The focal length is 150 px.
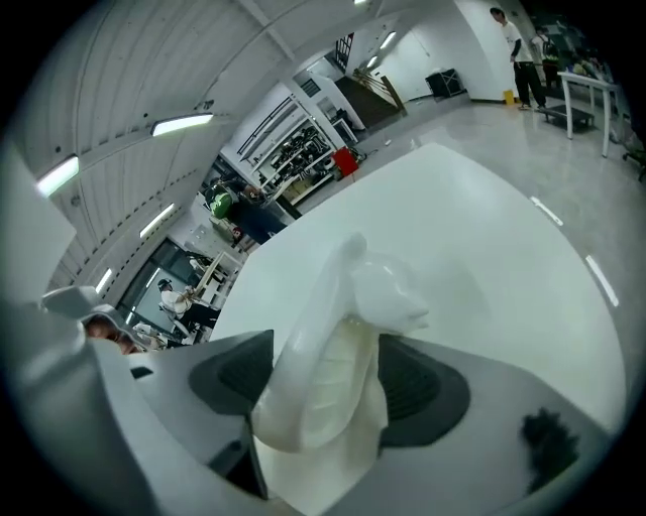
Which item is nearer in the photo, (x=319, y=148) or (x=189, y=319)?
(x=189, y=319)

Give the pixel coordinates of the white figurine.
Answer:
(354, 301)

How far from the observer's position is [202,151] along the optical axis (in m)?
2.54

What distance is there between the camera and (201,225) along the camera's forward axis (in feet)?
13.37

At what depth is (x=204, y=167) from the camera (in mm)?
3119

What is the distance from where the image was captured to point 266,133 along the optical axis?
8.222ft

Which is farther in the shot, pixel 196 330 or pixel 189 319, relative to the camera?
pixel 196 330

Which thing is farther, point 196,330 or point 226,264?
point 226,264

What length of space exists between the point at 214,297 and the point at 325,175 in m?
4.67

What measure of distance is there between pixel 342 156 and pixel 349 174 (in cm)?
40.1

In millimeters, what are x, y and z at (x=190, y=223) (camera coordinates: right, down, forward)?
(-4309, -1141, 3896)

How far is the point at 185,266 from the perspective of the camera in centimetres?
368.2

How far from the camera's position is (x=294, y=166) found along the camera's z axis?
9.826 feet

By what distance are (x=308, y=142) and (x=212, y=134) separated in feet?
7.21

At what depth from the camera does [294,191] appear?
350.2cm

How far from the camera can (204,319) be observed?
2422 mm

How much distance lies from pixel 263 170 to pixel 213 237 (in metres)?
2.92

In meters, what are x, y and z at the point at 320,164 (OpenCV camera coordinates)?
(-0.106, -2.160, 3.181)
